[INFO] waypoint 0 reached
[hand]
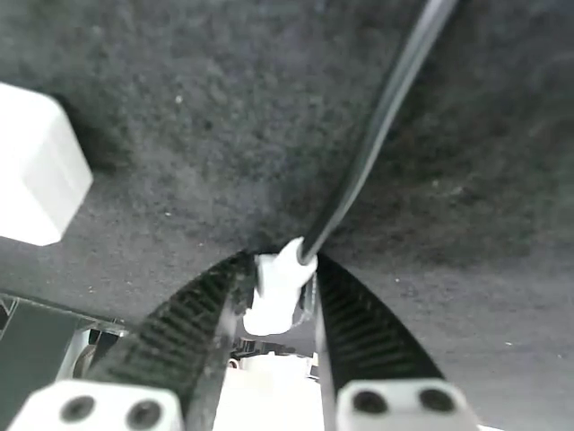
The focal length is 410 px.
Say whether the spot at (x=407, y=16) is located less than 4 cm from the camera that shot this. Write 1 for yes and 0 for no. 0
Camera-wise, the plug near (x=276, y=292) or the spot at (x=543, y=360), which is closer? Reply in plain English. The plug near (x=276, y=292), by the look of it.
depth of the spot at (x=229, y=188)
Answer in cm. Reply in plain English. About 10 cm from the camera.
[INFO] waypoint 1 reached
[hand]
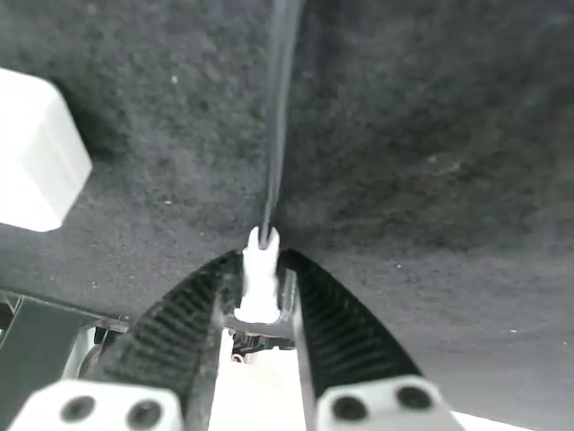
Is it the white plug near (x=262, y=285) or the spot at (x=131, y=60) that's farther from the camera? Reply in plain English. My answer is the white plug near (x=262, y=285).
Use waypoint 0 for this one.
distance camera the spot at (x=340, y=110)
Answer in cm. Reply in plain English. Roughly 7 cm.
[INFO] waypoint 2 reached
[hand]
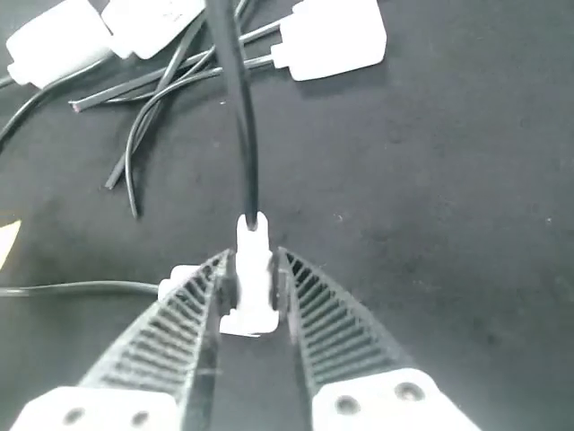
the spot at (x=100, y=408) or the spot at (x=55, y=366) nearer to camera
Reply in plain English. That's the spot at (x=100, y=408).
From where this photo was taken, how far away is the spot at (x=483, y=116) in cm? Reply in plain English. Close to 20 cm.
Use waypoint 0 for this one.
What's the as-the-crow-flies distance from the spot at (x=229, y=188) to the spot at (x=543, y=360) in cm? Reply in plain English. The distance is about 15 cm.
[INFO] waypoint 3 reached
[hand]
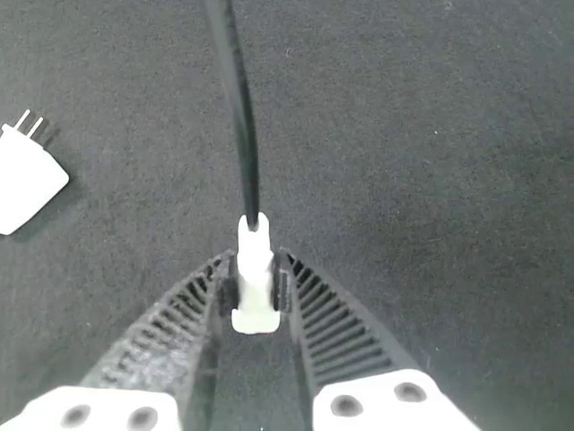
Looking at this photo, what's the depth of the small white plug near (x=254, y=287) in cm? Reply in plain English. 13 cm.
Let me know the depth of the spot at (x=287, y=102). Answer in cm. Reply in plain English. The camera is 23 cm from the spot at (x=287, y=102).
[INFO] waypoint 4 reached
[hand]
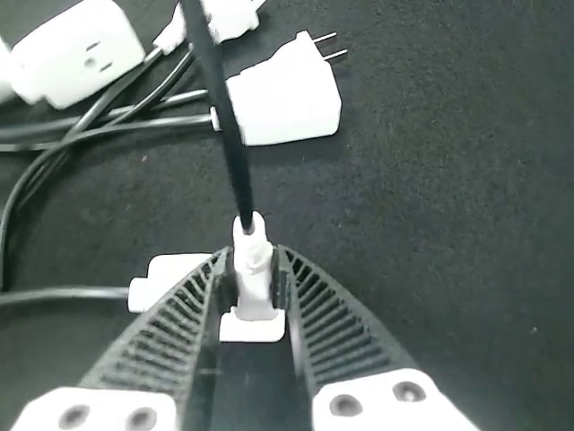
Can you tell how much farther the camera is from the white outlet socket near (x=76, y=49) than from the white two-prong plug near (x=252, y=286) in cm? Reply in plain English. Around 4 cm, I think.
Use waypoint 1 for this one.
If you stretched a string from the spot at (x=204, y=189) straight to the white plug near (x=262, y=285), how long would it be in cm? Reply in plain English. I'd say 4 cm.
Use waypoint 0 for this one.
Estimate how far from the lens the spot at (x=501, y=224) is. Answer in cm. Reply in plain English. The depth is 9 cm.
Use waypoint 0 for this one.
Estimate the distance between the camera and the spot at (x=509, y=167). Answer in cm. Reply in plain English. That's 7 cm.
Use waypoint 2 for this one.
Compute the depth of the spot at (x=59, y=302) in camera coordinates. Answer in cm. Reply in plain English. Close to 21 cm.
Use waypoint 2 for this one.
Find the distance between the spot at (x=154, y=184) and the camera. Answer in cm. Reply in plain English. I'd estimate 22 cm.
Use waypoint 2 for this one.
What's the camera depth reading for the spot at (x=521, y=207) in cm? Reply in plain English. Roughly 19 cm from the viewpoint.
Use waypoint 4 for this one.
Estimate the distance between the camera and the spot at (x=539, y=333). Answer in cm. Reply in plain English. Looks like 15 cm.
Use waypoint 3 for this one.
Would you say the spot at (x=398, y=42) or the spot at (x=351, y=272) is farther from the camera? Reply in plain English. That would be the spot at (x=398, y=42).
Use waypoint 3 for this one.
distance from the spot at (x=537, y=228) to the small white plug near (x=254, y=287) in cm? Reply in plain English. That's roughly 14 cm.
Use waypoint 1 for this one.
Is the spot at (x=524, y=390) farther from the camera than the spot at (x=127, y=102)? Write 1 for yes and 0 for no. 1
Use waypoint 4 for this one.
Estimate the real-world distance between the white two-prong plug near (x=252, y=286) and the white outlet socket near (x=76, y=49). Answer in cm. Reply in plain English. Around 13 cm, point to point.
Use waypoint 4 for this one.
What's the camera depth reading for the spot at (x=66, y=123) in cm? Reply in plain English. It's 18 cm away.
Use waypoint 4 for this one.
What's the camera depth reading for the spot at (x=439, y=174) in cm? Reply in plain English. It's roughly 18 cm from the lens.
